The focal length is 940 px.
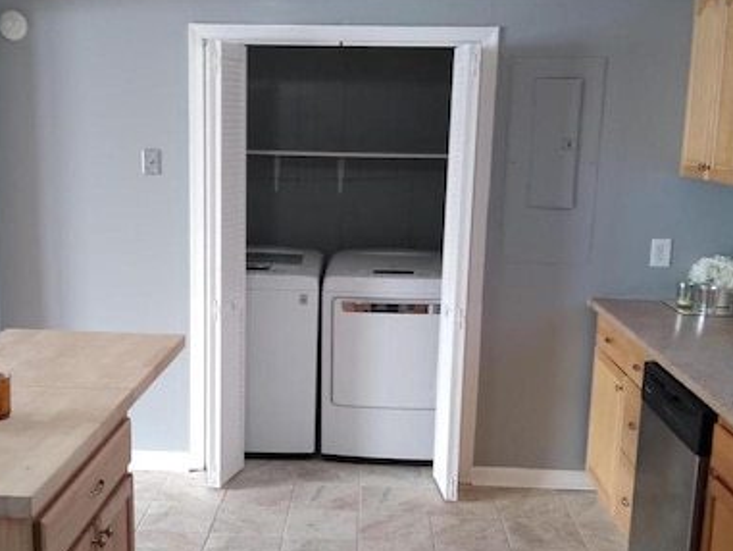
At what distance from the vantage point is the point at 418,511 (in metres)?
3.82

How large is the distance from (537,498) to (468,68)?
1.79 metres

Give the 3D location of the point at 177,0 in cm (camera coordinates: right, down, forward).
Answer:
(-77, -112, 385)

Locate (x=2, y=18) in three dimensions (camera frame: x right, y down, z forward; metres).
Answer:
(-1.50, -1.06, 3.83)

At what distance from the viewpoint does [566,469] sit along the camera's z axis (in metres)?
4.11

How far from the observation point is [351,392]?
14.1 feet

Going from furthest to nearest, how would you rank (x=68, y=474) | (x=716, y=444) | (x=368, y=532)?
(x=368, y=532) > (x=716, y=444) > (x=68, y=474)

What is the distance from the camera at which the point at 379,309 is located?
425 centimetres

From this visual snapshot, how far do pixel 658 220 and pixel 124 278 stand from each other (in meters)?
2.24

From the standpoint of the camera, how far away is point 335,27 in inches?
149

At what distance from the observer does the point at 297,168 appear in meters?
4.95

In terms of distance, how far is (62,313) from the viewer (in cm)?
405

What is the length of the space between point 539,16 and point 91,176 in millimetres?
1944

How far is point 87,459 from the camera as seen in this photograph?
6.28 feet

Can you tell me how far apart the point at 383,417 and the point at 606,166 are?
1.45 m

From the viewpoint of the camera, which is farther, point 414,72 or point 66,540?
point 414,72

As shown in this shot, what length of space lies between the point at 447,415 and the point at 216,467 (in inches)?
39.2

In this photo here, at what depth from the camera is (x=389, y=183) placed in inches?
195

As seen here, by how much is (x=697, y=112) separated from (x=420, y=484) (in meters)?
1.87

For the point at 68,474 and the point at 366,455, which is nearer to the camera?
the point at 68,474

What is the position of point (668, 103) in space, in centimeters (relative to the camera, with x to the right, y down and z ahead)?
(119, -68, 389)

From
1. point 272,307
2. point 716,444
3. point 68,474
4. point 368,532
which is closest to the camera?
point 68,474
